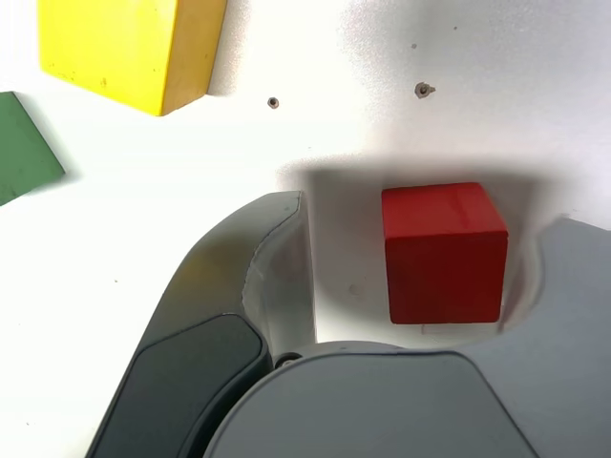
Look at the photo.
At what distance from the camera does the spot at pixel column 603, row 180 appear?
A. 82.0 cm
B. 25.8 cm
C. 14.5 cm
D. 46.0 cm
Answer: C
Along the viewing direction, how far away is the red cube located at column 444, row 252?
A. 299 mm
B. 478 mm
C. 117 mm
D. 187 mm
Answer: C
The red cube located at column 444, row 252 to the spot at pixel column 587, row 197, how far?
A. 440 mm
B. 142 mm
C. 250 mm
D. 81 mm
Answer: D
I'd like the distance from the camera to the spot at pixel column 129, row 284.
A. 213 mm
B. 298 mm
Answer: A
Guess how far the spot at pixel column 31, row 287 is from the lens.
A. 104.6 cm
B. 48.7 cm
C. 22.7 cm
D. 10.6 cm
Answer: C
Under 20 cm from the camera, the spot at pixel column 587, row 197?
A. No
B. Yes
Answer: B
